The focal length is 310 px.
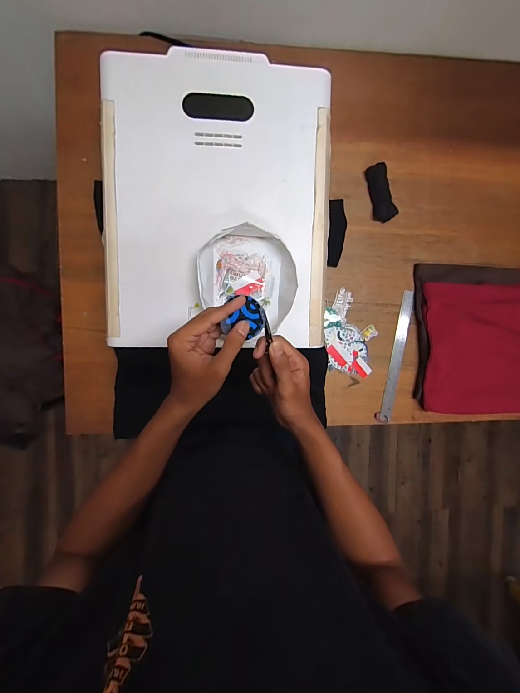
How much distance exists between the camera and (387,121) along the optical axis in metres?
0.760

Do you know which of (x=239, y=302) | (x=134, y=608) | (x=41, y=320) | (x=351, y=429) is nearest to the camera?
(x=134, y=608)

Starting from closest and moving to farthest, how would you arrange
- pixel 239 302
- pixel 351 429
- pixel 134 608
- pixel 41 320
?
pixel 134 608 < pixel 239 302 < pixel 41 320 < pixel 351 429

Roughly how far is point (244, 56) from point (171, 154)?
21.9 cm

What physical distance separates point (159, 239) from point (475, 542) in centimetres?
220.8

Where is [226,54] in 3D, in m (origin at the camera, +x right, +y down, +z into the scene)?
(-0.059, -0.516, 0.540)

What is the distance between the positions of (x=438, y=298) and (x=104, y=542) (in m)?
0.785

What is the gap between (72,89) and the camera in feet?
2.132

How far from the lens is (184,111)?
53.3 centimetres

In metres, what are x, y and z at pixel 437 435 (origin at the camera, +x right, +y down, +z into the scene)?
(0.945, 0.472, 1.625)

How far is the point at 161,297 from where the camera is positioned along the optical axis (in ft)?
1.842

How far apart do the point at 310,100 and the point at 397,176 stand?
1.043ft

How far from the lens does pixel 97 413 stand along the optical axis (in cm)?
72.1

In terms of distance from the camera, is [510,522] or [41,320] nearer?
[41,320]

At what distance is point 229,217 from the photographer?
1.828ft

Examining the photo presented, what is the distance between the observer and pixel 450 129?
759 mm

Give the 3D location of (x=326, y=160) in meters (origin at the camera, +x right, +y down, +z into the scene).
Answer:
(0.125, -0.346, 0.569)

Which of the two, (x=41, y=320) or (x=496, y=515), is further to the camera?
(x=496, y=515)

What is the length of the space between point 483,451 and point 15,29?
2928 mm

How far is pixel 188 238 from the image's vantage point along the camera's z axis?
55.7cm

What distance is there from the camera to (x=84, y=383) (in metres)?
0.712

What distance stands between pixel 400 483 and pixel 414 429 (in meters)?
0.315
